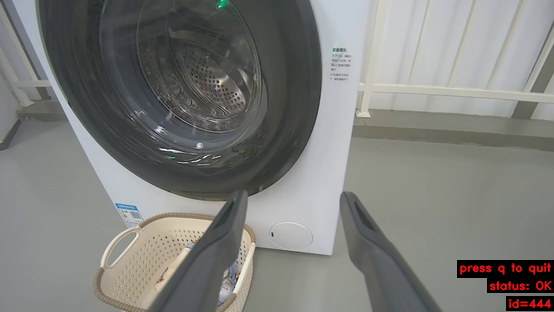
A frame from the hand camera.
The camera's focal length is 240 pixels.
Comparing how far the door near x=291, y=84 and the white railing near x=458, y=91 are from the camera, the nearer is the door.
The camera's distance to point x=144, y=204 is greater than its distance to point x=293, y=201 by 8.7 centimetres.
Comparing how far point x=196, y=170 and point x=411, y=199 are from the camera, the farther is point x=411, y=199.
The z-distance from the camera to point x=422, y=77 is 110.1 centimetres.
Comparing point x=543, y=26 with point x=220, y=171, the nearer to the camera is point x=220, y=171.
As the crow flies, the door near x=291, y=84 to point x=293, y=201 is 25.7 centimetres.
